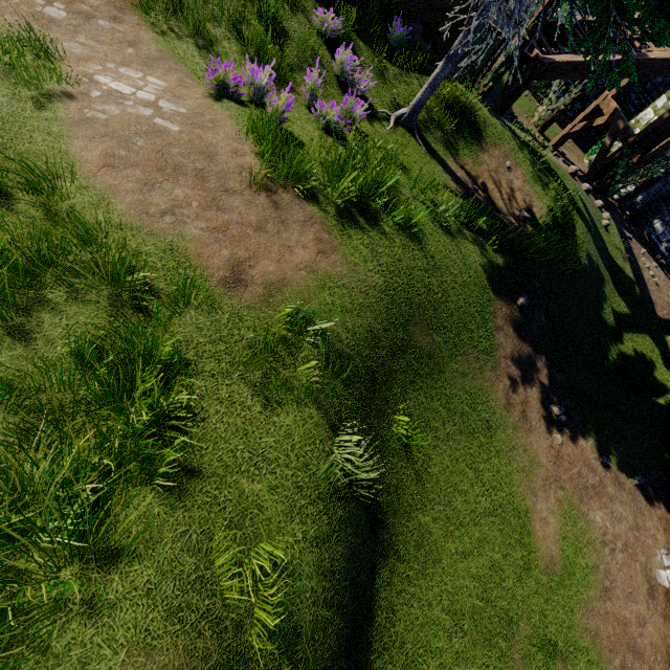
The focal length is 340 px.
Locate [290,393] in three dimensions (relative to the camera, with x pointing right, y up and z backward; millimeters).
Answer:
(-479, -625, -3605)

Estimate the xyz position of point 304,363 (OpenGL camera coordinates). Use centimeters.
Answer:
(-37, -35, -403)

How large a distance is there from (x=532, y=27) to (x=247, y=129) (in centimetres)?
871

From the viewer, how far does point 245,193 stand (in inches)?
186

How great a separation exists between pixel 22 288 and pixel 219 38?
6726 mm

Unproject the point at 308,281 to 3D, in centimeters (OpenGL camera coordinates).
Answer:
(-36, 74, -457)

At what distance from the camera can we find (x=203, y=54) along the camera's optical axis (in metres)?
6.59

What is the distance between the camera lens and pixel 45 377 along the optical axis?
2.88 m

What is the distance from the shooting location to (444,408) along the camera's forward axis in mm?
5715

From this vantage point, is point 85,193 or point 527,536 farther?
point 527,536

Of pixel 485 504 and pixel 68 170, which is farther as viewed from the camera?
pixel 485 504

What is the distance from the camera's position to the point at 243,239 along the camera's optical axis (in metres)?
4.37

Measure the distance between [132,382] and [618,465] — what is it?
9.12 m

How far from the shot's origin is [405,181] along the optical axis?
23.3ft

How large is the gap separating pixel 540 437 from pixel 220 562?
20.8ft

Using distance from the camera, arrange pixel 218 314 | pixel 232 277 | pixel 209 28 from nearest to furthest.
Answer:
pixel 218 314 < pixel 232 277 < pixel 209 28

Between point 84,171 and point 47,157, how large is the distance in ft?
1.09

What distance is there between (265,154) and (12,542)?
17.4 ft

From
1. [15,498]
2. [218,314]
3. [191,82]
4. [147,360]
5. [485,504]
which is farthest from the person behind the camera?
[191,82]

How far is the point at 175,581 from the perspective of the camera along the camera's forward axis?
2441 mm

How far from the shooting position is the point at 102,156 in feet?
13.3

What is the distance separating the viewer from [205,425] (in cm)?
324

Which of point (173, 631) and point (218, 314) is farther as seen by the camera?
point (218, 314)
